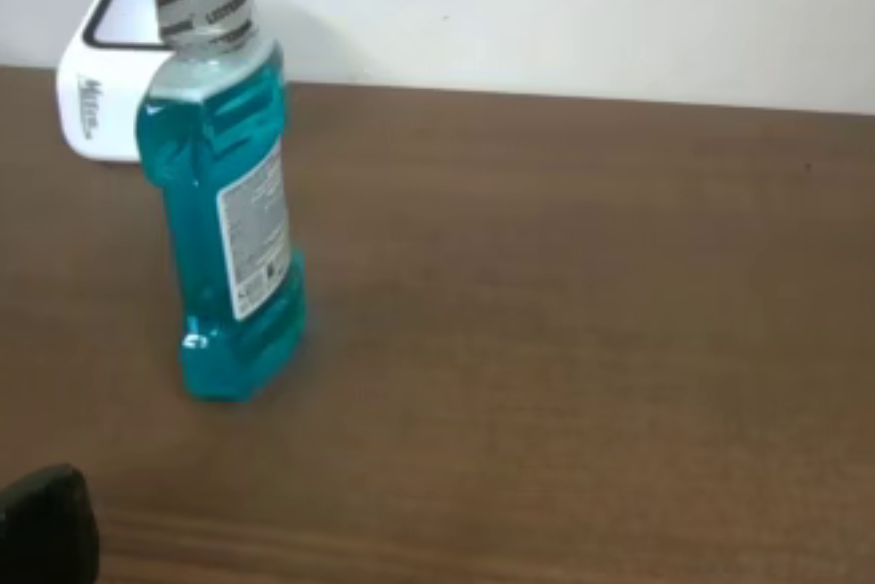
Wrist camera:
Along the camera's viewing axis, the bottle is 28.7 centimetres out.
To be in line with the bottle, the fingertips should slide 10.0 centimetres to the left.
